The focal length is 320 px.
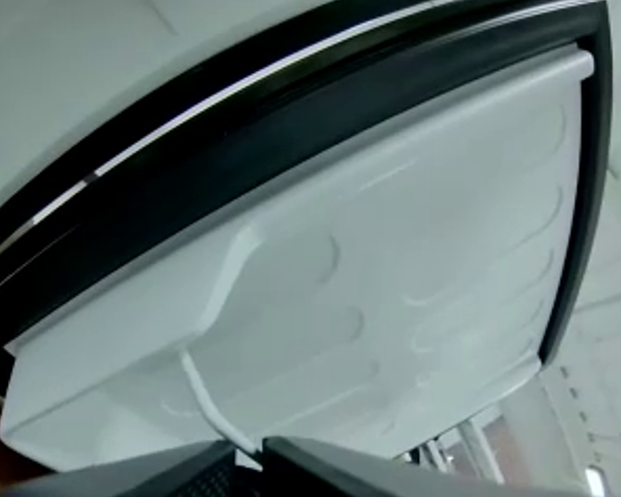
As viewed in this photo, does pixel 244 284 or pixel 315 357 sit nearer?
pixel 244 284

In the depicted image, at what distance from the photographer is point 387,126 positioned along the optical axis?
0.448 feet

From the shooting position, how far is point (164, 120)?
0.435 feet

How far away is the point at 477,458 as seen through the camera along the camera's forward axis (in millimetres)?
2420

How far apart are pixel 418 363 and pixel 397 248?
12.6 cm

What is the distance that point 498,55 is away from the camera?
13.2 cm

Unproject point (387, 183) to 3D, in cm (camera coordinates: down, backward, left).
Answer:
(-3.2, -15.9, -3.8)

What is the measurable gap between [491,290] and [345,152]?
0.18 metres

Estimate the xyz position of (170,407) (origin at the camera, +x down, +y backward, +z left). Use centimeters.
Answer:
(11.0, -18.7, 9.3)

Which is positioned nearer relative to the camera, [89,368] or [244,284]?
[89,368]

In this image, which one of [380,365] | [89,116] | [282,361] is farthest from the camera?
[380,365]

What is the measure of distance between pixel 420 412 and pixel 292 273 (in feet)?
0.81

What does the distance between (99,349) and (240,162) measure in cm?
9.3

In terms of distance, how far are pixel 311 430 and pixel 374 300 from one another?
0.485 feet

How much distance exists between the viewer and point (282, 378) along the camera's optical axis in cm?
20.8

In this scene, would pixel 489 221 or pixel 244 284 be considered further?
pixel 489 221

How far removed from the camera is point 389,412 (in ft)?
0.93

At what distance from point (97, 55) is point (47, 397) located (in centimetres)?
16.6

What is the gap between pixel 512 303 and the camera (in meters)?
0.26

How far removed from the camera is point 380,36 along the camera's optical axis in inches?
4.84

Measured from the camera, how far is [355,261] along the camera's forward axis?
176mm

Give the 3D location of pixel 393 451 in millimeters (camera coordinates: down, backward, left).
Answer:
(227, -323, -103)

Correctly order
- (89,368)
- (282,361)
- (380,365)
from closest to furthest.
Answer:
1. (89,368)
2. (282,361)
3. (380,365)
